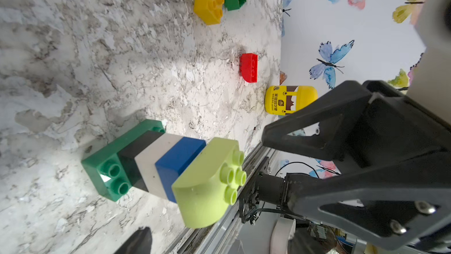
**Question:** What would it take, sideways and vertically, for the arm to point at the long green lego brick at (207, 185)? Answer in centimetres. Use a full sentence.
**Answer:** To aim the arm at the long green lego brick at (207, 185), jog it 0.6 cm left and 1.9 cm up.

